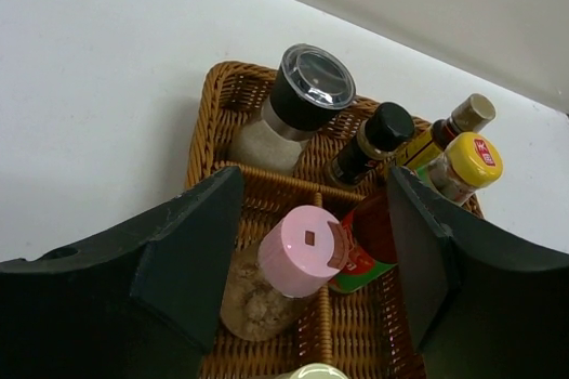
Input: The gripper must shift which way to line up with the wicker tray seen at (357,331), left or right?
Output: right
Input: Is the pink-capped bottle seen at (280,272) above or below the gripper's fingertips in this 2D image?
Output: below
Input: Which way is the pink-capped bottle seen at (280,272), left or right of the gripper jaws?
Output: left
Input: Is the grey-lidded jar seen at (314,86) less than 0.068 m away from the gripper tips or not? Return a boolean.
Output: false
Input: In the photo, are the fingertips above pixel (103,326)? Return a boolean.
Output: true
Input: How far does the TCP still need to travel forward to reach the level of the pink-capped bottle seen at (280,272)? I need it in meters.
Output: 0.008 m
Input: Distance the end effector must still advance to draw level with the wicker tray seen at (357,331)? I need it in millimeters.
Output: 9 mm
